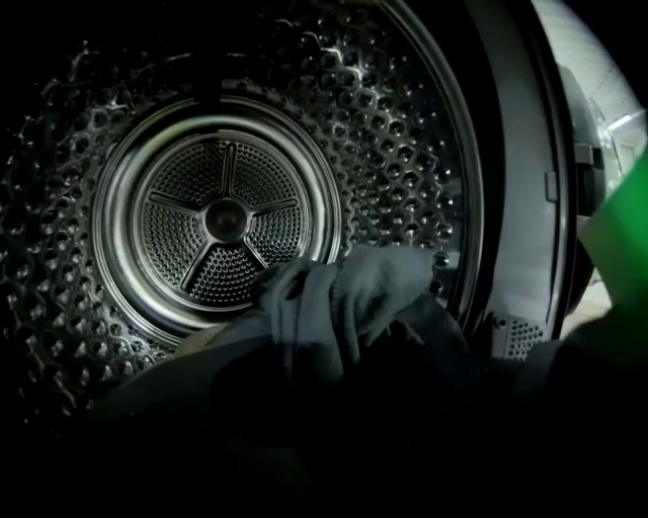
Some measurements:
estimated depth of the drum at pixel (223,219) (cm) ... 29.0
estimated depth of pixel (206,195) (cm) ... 26.0
estimated depth of pixel (190,325) (cm) ... 24.8
estimated depth of pixel (275,161) (cm) ... 32.9
estimated depth of pixel (311,206) (cm) ... 39.7
estimated depth of pixel (185,244) (cm) ... 25.3
lens-to-pixel (308,248) distance (cm) ... 40.7
measured depth of pixel (216,138) (cm) ... 24.1
